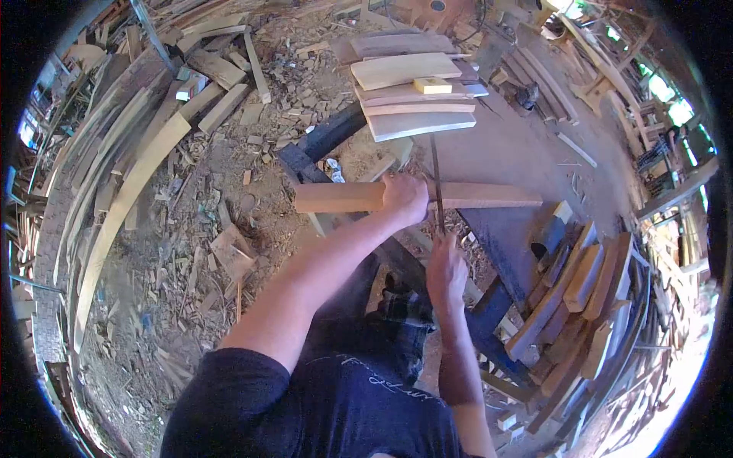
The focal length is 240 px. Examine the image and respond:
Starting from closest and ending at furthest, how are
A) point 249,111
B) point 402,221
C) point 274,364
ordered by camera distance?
point 274,364 < point 402,221 < point 249,111

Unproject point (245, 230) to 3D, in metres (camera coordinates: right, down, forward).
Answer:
(-0.628, 0.002, 1.102)

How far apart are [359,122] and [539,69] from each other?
2.399 meters

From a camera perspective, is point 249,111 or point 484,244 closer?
point 484,244

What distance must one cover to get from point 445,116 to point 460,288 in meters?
0.384

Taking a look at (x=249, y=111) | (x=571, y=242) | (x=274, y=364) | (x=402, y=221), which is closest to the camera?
(x=274, y=364)

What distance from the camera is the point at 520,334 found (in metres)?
0.366

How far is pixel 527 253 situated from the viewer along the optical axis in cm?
42.5

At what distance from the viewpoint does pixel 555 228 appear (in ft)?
1.407

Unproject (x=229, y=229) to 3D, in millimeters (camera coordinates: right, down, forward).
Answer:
(-730, -2, 1100)

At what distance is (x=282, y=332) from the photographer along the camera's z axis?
0.705ft

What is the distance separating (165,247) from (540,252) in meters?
1.712

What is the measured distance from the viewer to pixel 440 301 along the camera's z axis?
35.3 centimetres

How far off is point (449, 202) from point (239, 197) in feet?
3.691

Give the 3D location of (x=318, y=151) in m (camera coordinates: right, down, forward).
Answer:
(-0.107, -0.175, 0.499)

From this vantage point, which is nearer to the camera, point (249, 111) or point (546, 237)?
point (546, 237)

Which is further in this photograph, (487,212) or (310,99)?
(310,99)

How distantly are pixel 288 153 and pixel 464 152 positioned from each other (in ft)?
1.333

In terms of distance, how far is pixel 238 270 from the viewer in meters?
1.011

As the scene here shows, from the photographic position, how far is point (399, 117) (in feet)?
1.548

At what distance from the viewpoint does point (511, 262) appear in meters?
0.426

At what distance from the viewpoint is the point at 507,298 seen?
16.47 inches

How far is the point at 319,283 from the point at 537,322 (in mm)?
448
